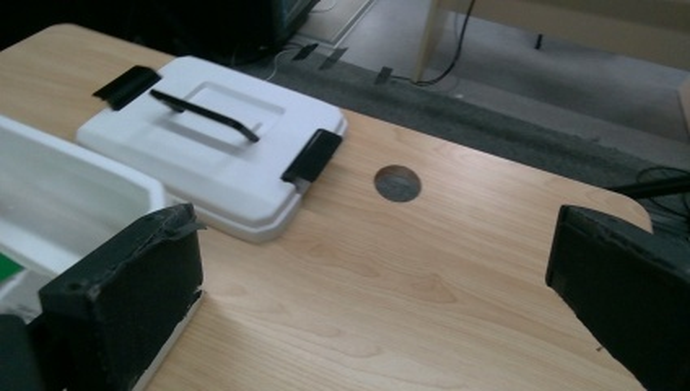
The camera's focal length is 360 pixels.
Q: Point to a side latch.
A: (311, 153)
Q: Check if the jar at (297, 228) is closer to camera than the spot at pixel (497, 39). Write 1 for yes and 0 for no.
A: I can't find the jar in this picture.
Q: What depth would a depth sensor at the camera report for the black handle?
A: 32.4 cm
